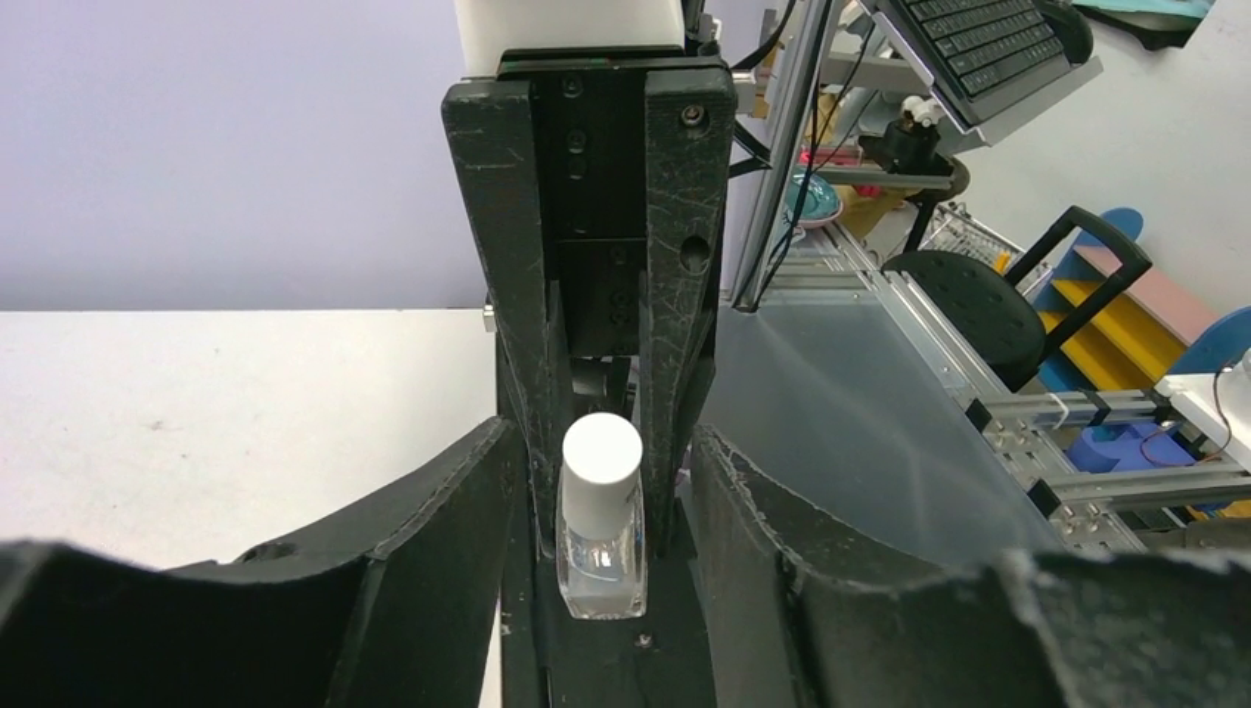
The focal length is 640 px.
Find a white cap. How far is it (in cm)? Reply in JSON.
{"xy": [601, 446], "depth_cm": 12.3}
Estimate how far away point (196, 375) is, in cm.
65.3
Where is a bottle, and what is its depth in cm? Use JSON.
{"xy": [601, 559], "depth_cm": 14.5}
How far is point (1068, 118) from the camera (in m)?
2.212
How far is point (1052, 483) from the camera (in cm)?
65.2
